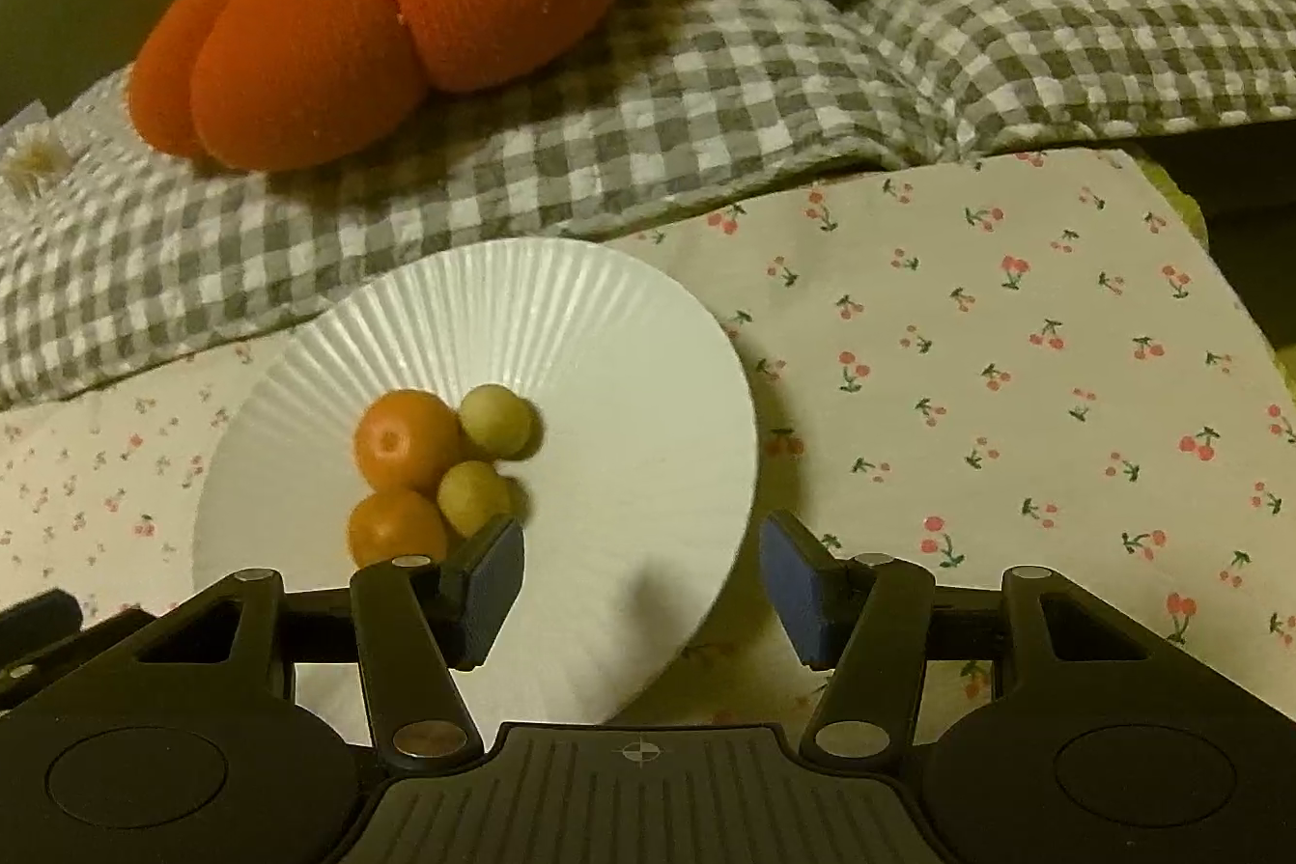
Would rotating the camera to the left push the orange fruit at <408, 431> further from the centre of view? no
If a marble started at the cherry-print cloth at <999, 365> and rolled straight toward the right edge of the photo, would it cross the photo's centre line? no
